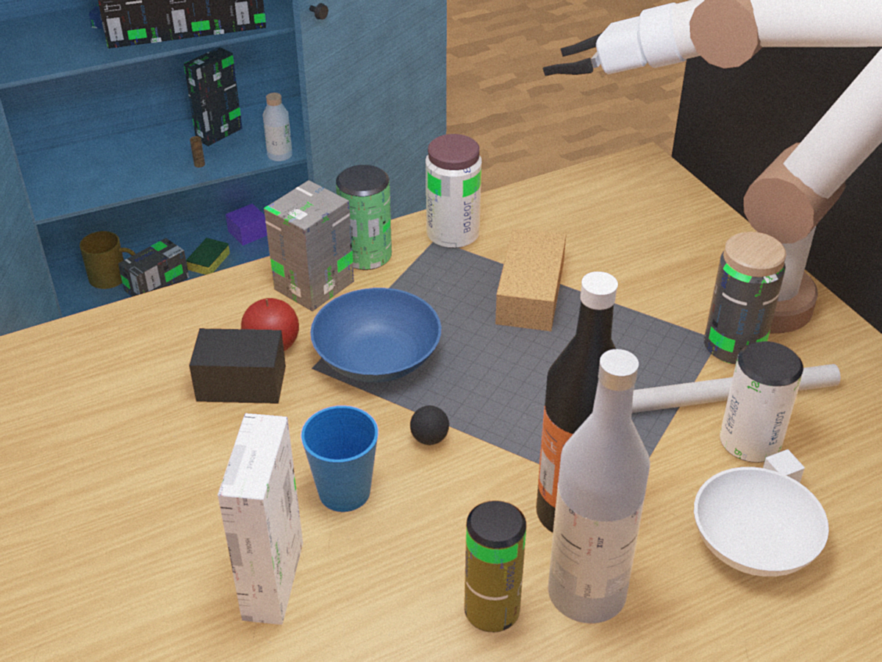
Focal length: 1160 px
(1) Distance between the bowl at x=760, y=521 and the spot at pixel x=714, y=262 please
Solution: My estimate is 0.43 metres.
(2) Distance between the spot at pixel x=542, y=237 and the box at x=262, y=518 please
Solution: My estimate is 0.61 metres.
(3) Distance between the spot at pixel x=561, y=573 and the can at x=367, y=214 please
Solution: My estimate is 0.55 metres.
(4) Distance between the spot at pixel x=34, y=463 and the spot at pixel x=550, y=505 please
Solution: My estimate is 0.55 metres.
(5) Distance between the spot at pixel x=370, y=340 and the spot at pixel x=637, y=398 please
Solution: My estimate is 0.32 metres.
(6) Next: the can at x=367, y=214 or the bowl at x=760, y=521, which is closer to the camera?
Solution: Looks like the bowl.
